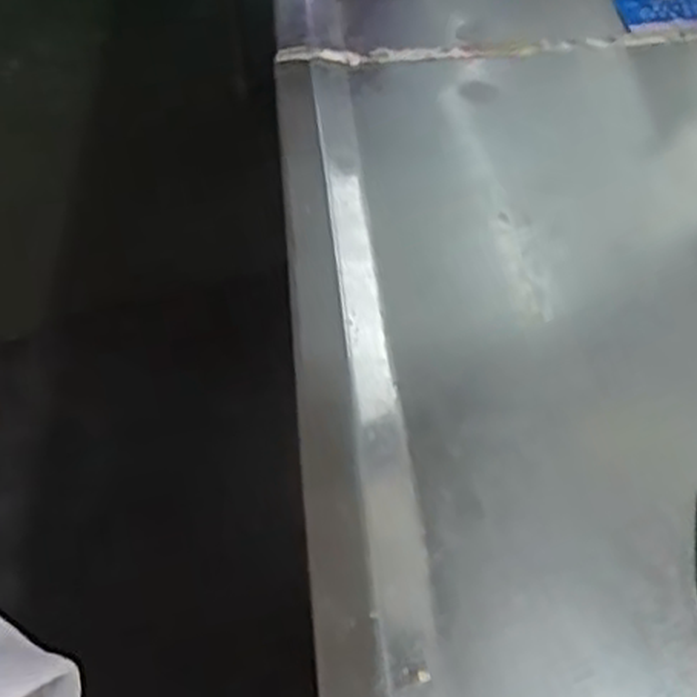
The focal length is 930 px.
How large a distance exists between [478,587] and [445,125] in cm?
28.5

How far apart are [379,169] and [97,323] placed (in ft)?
2.464

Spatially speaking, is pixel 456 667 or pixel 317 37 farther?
pixel 317 37

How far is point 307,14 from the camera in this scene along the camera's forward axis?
1.901ft

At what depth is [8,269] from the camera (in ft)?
5.625

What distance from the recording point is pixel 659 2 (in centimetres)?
62.1

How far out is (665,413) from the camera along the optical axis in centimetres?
63.3

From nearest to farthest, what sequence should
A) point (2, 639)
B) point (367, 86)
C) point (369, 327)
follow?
point (2, 639)
point (369, 327)
point (367, 86)

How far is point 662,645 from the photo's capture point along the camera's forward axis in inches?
13.36

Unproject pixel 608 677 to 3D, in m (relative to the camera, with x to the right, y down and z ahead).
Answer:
(0.091, 0.113, 0.336)

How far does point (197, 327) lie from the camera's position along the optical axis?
1161mm

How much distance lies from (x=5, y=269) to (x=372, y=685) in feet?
5.075

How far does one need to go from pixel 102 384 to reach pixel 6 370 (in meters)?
0.130

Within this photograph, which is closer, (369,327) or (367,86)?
(369,327)

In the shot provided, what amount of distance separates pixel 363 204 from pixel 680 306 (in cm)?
25.4

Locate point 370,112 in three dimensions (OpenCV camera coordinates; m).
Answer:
(0.013, -0.142, 0.543)

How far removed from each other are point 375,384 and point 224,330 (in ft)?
2.519

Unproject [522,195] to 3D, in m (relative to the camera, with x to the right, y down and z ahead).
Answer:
(0.096, -0.085, 0.502)

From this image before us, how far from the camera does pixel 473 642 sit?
0.346 m

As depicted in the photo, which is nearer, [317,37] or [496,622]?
[496,622]

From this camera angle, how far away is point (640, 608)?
0.348 metres

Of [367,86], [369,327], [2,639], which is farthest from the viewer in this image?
[367,86]

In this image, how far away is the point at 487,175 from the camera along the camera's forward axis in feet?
1.665
